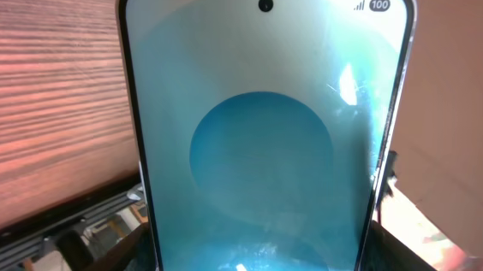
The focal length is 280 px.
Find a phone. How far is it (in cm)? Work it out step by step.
Pixel: (266, 63)
Edges: (137, 137), (390, 137)
Span in the image = 390 - 137 = 253 px
Physical span ≈ 7.1 cm
Distance from the camera = focal length · physical span / span in the image = 280 · 7.1 / 253 = 7.9 cm
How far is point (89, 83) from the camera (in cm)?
21.2
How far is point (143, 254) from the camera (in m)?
0.08
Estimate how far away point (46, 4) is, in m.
0.15
